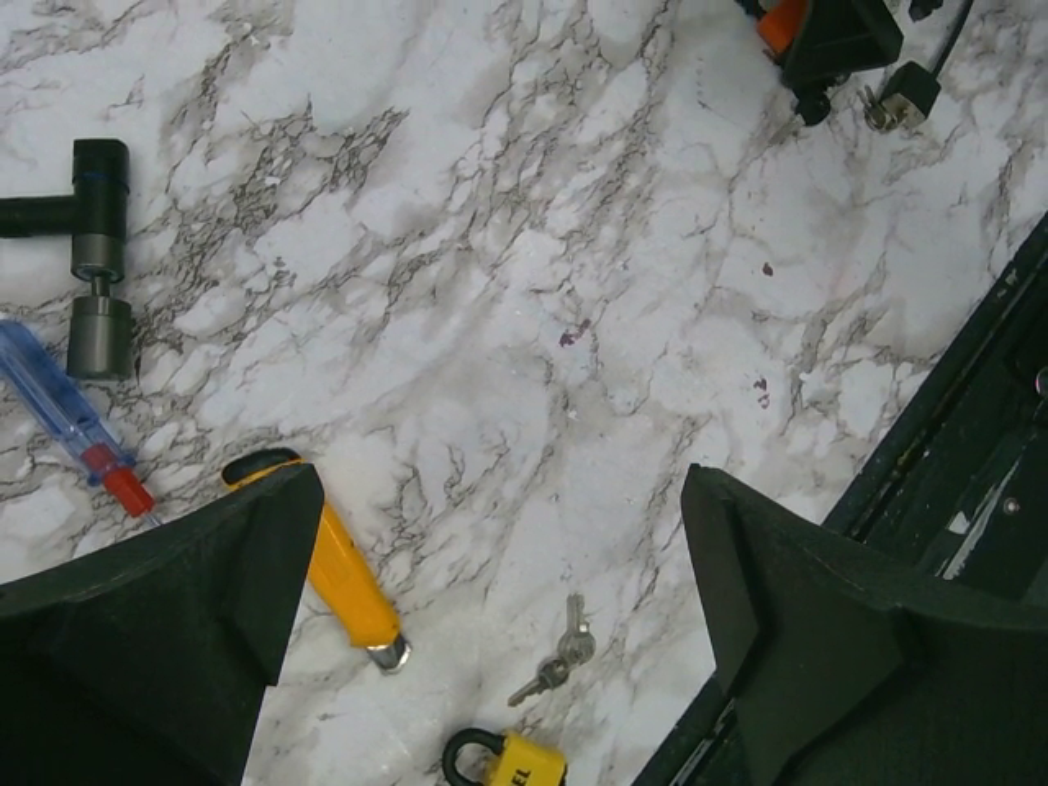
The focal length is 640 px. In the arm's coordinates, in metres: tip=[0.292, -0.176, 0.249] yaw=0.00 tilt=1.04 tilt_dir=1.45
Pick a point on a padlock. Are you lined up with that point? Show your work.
Padlock: at (521, 762)
Spot straight below the gripper: (434, 494)
Gap right in the image ≈ 0.049 m
Gap up in the image ≈ -0.144 m
Image right, in the arm's axes = (cos(yaw), sin(yaw)) = (cos(0.00), sin(0.00)) = (1.000, 0.000)
Image up, in the arm's axes = (-sin(yaw), cos(yaw)) = (0.000, 1.000)
Move = gap right × image right + gap up × image up = 0.049 × (1.000, 0.000) + (-0.144) × (0.000, 1.000) = (0.049, -0.144) m
Target = tip + move = (0.292, -0.176) + (0.049, -0.144) = (0.341, -0.320) m
Distance to move = √(0.049² + (-0.144)²) = 0.152 m
Lined up (within 0.02 m)? 0.152 ≥ 0.02, so no
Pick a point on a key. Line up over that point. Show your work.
Key: at (554, 672)
Spot straight below the gripper: (434, 494)
Gap right in the image ≈ 0.073 m
Gap up in the image ≈ -0.104 m
Image right, in the arm's axes = (cos(yaw), sin(yaw)) = (cos(0.00), sin(0.00)) = (1.000, 0.000)
Image up, in the arm's axes = (-sin(yaw), cos(yaw)) = (0.000, 1.000)
Move = gap right × image right + gap up × image up = 0.073 × (1.000, 0.000) + (-0.104) × (0.000, 1.000) = (0.073, -0.104) m
Target = tip + move = (0.292, -0.176) + (0.073, -0.104) = (0.365, -0.280) m
Distance to move = √(0.073² + (-0.104)²) = 0.127 m
Lined up before moving (within 0.02 m)? 0.127 ≥ 0.02, so no
